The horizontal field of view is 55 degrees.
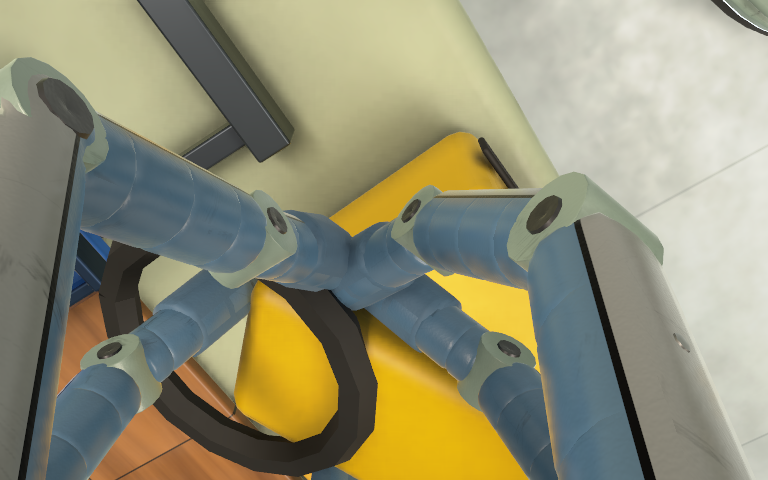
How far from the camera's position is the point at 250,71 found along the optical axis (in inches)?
17.50

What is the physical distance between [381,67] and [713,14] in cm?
91.5

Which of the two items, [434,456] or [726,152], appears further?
[726,152]

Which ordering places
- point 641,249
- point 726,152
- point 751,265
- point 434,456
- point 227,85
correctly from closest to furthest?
point 641,249, point 434,456, point 227,85, point 726,152, point 751,265

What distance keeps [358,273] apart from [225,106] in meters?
0.307

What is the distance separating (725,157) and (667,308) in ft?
4.342

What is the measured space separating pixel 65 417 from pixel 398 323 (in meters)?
0.068

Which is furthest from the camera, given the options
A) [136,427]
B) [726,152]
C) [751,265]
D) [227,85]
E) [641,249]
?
[751,265]

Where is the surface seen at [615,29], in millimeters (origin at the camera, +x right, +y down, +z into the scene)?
(368, -334, 1169)

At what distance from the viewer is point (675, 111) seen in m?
1.228

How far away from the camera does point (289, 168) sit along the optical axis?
18.89 inches

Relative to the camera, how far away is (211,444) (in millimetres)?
200

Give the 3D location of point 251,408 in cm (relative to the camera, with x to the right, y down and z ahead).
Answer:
(-3.4, 4.4, 19.1)

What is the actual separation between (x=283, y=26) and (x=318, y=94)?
0.046 meters

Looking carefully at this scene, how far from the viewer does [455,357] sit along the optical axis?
0.501 ft

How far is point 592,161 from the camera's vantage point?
1263 millimetres

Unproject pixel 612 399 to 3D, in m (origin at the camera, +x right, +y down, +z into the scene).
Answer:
(0.019, 0.013, 0.061)

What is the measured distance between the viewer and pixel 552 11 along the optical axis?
1.156 metres

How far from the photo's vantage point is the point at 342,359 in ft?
0.526

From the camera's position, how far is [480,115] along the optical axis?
46.7 cm

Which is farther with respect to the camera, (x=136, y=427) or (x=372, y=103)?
(x=136, y=427)

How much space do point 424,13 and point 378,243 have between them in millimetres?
326
